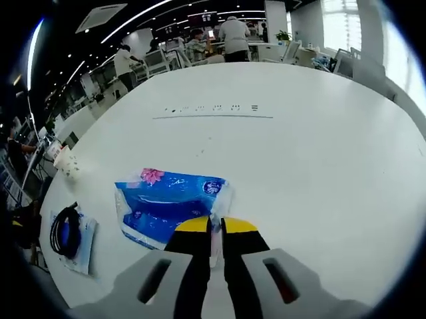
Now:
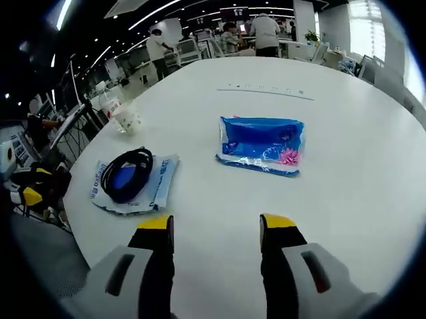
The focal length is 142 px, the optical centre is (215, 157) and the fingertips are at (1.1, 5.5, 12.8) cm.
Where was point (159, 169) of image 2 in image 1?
[85, 231]
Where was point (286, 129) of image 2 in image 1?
[193, 204]
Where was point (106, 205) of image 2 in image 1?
[60, 257]
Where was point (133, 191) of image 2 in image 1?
[72, 250]
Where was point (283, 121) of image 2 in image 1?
[187, 194]
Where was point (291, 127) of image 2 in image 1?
[196, 202]
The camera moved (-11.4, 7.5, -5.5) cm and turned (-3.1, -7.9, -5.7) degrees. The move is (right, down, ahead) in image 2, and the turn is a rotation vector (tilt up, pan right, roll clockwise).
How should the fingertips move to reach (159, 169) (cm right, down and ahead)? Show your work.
Same point in image 1: (85, 231)
Lens distortion: too large to triangulate
Depth ≈ 22.1 cm
Right of the camera ≈ -9.2 cm
Down from the camera ≈ 2.0 cm
From the fingertips = (right, down, depth) − fingertips = (-9.2, 2.0, 22.1) − (1.1, 5.5, 12.8) = (-10.3, -3.5, 9.3) cm
Would closing now pinch that exact spot? no
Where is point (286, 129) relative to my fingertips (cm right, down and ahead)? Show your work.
Same point in image 1: (193, 204)
Lens distortion: too large to triangulate
Depth ≈ 18.5 cm
Right of the camera ≈ 10.4 cm
Down from the camera ≈ -4.0 cm
From the fingertips = (right, down, depth) − fingertips = (10.4, -4.0, 18.5) − (1.1, 5.5, 12.8) = (9.3, -9.5, 5.7) cm
Would closing now pinch that exact spot? no
